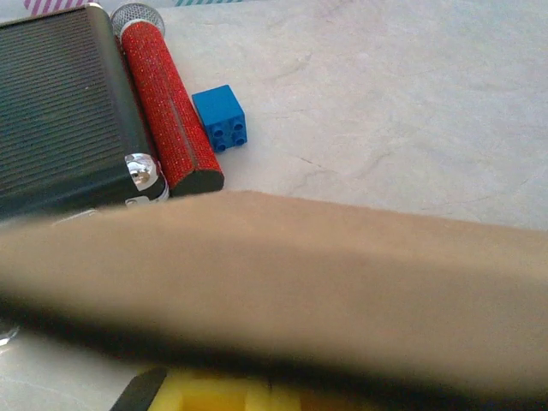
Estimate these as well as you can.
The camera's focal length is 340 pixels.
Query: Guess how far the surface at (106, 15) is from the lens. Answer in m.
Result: Approx. 0.278m
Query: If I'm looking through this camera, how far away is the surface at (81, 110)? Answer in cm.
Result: Approx. 21.1cm
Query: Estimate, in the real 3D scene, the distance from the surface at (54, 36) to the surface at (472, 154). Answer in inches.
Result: Approx. 13.5in
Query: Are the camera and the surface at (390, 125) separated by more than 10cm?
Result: Yes
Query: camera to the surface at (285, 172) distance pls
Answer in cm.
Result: Approx. 26.4cm
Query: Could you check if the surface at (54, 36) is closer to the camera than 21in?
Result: Yes
